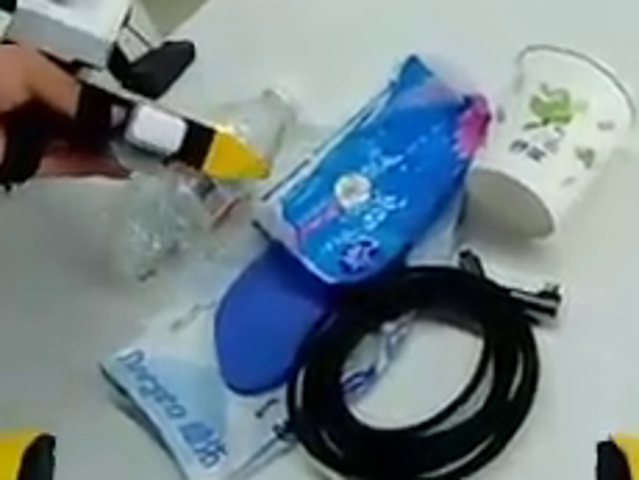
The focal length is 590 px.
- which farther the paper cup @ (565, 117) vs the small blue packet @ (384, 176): The small blue packet
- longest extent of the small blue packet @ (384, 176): 13 cm
